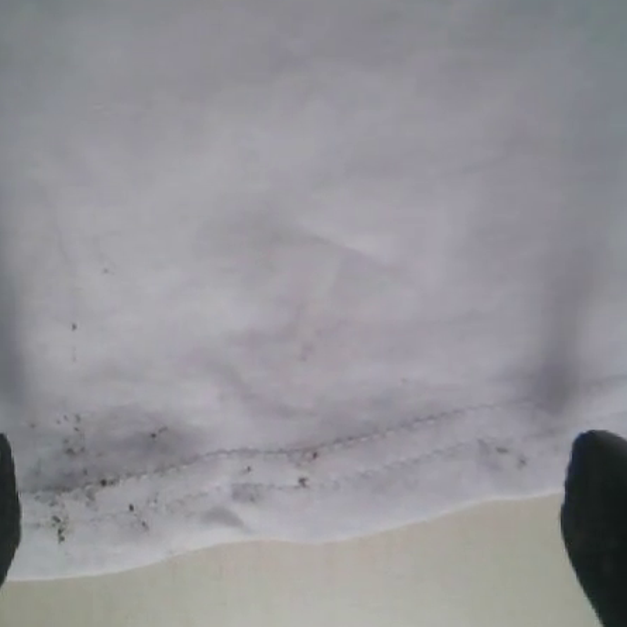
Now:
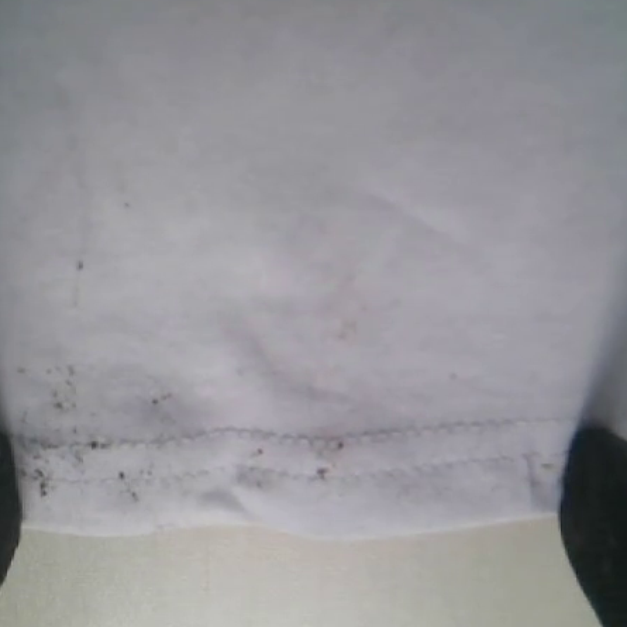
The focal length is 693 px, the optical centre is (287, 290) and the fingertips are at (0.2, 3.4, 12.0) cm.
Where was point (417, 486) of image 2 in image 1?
[390, 483]
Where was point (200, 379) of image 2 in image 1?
[189, 410]
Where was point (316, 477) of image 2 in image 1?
[299, 486]
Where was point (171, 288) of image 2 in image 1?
[153, 335]
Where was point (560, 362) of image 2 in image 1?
[496, 355]
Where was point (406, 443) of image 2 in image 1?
[373, 445]
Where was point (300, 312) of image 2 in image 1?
[266, 341]
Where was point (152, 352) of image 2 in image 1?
[145, 392]
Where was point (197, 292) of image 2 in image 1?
[176, 335]
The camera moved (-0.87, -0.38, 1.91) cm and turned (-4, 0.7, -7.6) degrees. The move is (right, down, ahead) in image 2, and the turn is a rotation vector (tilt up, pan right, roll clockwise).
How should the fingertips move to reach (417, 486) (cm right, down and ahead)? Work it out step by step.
In image 1: (390, 483)
Lens distortion: small
Corrected for the turn = (390, 483) rotated by (4, -0.7, 7.6) degrees = (357, 443)
Parallax in x = 357 - 417 = -60 px
Pixels from centre = 357 - 287 = 70 px
Depth = (focal length * move right - pixels from centre * move ahead) / parallax = (693 * (-0.87) - 70 * 1.91) / (-60) = (-602.91 - 133.7) / (-60) = -736.61 / (-60) = 12.3 cm
Right of the camera = (x - centre x) * depth / focal length = (417 - 287) * 12.3 / 693 = 2.3 cm
Down from the camera = (y - centre y) * depth / focal length = (486 - 290) * 12.3 / 693 = 3.5 cm
From the fingertips = (right, down, depth) - fingertips = (2.3, 3.5, 12.3) - (0.2, 3.4, 12.0) = (2.1, 0.1, 0.3) cm
Would closing now pinch that exact spot? maybe
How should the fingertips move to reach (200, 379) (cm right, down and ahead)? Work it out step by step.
In image 1: (189, 410)
Lens distortion: small
Corrected for the turn = (189, 410) rotated by (4, -0.7, 7.6) degrees = (170, 347)
Parallax in y = 347 - 379 = -32 px
Pixels from centre = 347 - 290 = 57 px
Depth = (focal length * move down - pixels from centre * move ahead) / parallax = (693 * (-0.38) - 57 * 1.91) / (-32) = (-263.34 - 108.87) / (-32) = -372.21 / (-32) = 11.6 cm
Right of the camera = (x - centre x) * depth / focal length = (200 - 287) * 11.6 / 693 = -1.5 cm
Down from the camera = (y - centre y) * depth / focal length = (379 - 290) * 11.6 / 693 = 1.5 cm
From the fingertips = (right, down, depth) - fingertips = (-1.5, 1.5, 11.6) - (0.2, 3.4, 12.0) = (-1.7, -1.9, -0.4) cm
Would closing now pinch that exact spot? no
